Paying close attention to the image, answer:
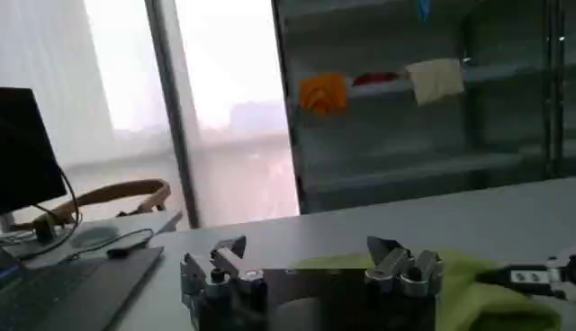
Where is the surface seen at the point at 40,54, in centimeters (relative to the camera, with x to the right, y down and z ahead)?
(-146.4, -67.8, 174.1)

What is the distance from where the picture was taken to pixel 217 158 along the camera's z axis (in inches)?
71.60

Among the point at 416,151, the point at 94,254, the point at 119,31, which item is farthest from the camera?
the point at 119,31

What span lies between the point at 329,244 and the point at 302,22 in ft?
3.598

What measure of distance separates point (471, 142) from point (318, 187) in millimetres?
905

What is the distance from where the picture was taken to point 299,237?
0.559 m

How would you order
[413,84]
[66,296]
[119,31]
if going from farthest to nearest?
1. [119,31]
2. [413,84]
3. [66,296]

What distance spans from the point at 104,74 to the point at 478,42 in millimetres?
2030

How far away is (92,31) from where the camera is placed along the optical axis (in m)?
1.712

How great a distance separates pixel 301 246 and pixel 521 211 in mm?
397

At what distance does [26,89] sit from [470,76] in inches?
59.08

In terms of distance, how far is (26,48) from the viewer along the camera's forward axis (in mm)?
1736

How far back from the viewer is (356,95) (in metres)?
1.191

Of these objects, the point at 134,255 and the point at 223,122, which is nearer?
the point at 134,255

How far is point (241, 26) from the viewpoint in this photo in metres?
1.661

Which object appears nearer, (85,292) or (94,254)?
(85,292)

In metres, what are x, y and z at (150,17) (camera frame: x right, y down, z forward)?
(-0.788, -0.865, 1.680)

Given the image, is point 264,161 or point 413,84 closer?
point 413,84

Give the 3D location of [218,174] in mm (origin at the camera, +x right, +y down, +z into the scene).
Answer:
(-436, 30, 1835)

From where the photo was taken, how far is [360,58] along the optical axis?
1526 mm

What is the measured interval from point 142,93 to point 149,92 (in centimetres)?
4.6

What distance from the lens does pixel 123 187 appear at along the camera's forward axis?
176.3 centimetres

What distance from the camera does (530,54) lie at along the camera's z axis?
43.73 inches
